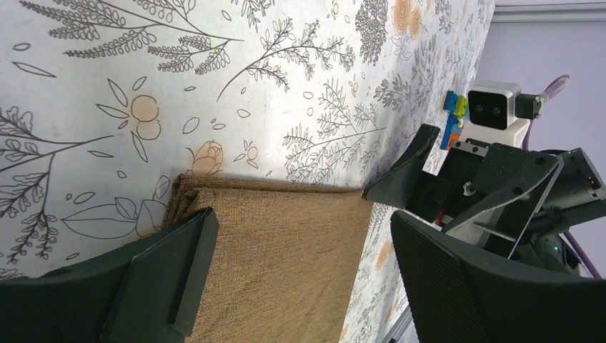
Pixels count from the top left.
[request] Estimate depth: the spot at pixel <421, 88>.
[reply] It's roughly 15.1 inches from the lens.
[request] depth of the spot at pixel <568, 214>
[reply] Its depth is about 12.5 inches.
[request] How far is the spot at pixel <200, 18> from me, looking through this camera?
[reply] The depth is 4.9 inches.
[request] Which of the spot at pixel <220, 184> and the spot at pixel <195, 61> is at the greater distance from the camera?
[reply] The spot at pixel <220, 184> sits farther back.
[request] Give an estimate of the distance between the spot at pixel <568, 214> and the spot at pixel <200, 18>.
[reply] Looks like 15.2 inches.
[request] is the camera less than 10 inches away from the spot at pixel <577, 82>
(Y/N)
[reply] N.
[request] Please report the distance between the lens and the spot at pixel <106, 174>.
[reply] Roughly 4.3 inches from the viewpoint.
[request] Judging from the image, how far is the spot at pixel <577, 82> from the spot at pixel <220, 184>?
[reply] They're about 30.8 inches apart.
